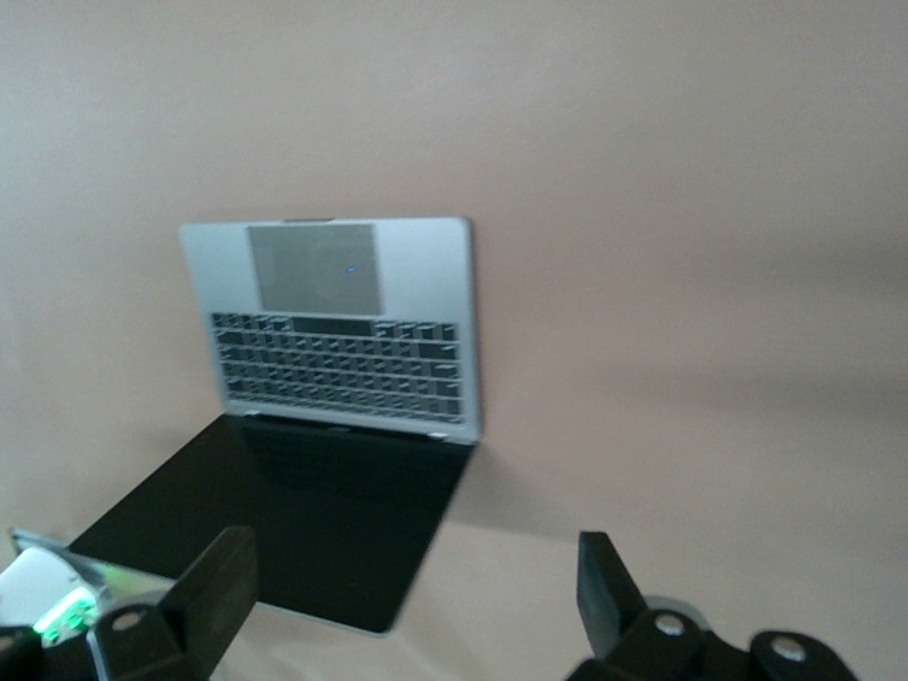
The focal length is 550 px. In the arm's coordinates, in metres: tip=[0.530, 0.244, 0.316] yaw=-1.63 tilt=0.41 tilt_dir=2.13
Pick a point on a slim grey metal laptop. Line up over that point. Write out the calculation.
Slim grey metal laptop: at (338, 322)
Going straight down, the gripper lands at: (570, 287)
Offset right in the picture ≈ -0.215 m
Offset up in the picture ≈ -0.047 m
Picture right, in the arm's axes = (cos(yaw), sin(yaw)) = (cos(-1.63), sin(-1.63)) = (-0.059, -0.998)
Picture up, in the arm's axes = (-sin(yaw), cos(yaw)) = (0.998, -0.059)
Move = offset right × picture right + offset up × picture up = -0.215 × (-0.059, -0.998) + (-0.047) × (0.998, -0.059) = (-0.034, 0.217) m
Goal = tip + move = (0.530, 0.244) + (-0.034, 0.217) = (0.496, 0.461) m
Distance to move = √((-0.034)² + 0.217²) = 0.220 m
Lined up before the move (within 0.02 m)? 0.220 ≥ 0.02, so no
